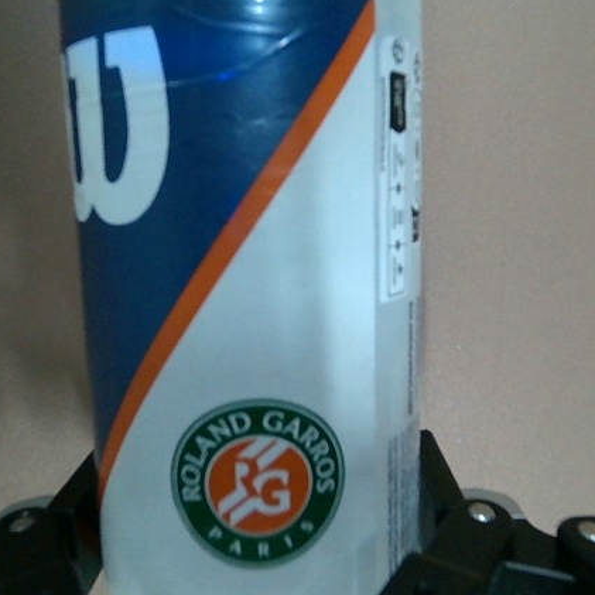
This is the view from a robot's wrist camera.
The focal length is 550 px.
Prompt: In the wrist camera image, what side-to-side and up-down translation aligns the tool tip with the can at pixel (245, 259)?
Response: Pointing the fingers straight at the can at pixel (245, 259) calls for a shift of 0.0 in to the left and 2.6 in up.

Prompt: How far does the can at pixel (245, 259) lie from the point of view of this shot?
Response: Relative to the camera, the can at pixel (245, 259) sits at a depth of 3.9 in.

